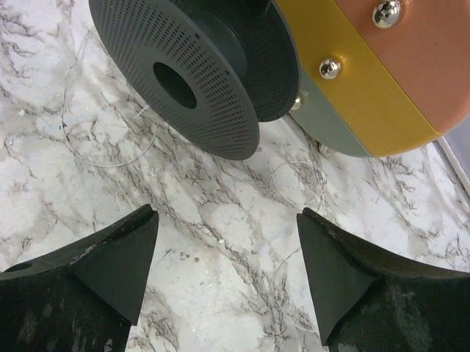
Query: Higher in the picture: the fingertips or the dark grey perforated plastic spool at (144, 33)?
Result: the dark grey perforated plastic spool at (144, 33)
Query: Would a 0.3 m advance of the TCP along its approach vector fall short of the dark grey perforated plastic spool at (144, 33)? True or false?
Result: false
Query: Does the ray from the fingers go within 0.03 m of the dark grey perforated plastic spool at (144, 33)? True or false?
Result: false
